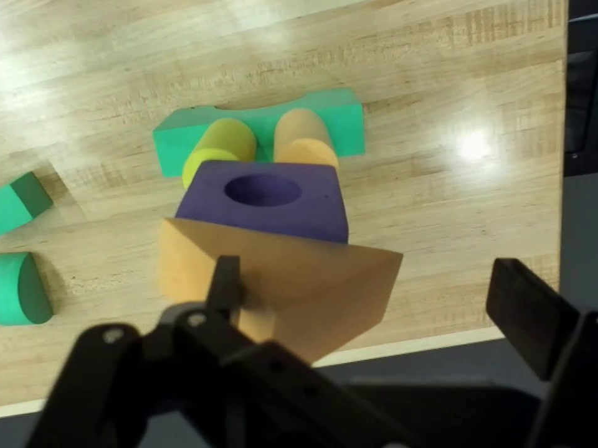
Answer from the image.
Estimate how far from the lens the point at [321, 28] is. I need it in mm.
366 millimetres.

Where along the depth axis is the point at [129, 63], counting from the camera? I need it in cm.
Maybe 37.4 centimetres.

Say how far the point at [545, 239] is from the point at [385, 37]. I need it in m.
0.250 metres

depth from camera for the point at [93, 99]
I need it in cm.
It's roughly 38.7 centimetres from the lens.

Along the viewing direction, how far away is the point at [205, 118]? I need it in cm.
34.3 centimetres.

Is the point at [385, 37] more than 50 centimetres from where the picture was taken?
Nope

